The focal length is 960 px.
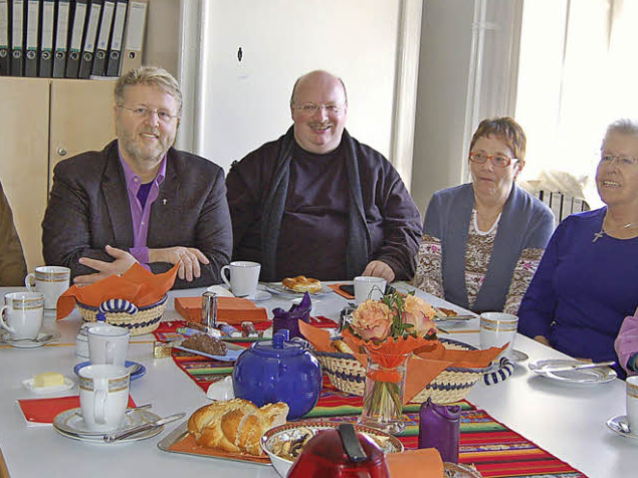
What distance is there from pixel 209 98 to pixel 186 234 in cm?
116

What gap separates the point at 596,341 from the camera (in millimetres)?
2495

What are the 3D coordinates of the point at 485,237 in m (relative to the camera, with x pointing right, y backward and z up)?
(0.50, -2.92, 0.00)

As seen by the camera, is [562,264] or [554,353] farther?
[562,264]

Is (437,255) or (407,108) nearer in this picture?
(437,255)

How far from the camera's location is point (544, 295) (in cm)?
272

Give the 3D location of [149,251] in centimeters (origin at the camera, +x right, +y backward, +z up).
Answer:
(-48, -266, -4)

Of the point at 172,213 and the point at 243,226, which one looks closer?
the point at 172,213

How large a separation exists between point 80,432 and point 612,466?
0.78m

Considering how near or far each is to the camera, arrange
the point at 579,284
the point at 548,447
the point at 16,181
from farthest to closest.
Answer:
1. the point at 16,181
2. the point at 579,284
3. the point at 548,447

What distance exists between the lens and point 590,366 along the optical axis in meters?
1.93

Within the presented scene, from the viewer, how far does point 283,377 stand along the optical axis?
1502mm

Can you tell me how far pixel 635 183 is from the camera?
254 centimetres

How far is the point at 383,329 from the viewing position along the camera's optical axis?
1.57 metres

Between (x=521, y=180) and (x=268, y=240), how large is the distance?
1123mm

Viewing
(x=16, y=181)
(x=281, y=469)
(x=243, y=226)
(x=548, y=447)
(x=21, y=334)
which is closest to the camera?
(x=281, y=469)

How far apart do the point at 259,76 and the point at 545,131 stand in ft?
3.79

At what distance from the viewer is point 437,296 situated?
2.83 metres

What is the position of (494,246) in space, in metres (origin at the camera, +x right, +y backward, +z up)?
(0.53, -2.90, -0.02)

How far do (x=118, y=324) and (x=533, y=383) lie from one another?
85 centimetres

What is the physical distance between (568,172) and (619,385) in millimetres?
1859

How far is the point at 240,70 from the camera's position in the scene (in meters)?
3.86

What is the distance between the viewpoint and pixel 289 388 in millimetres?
1505
